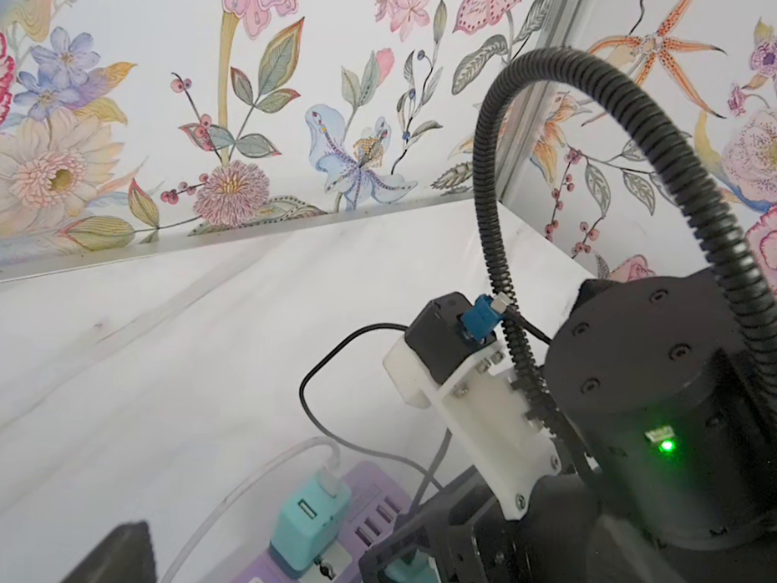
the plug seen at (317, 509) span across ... 1.4 in
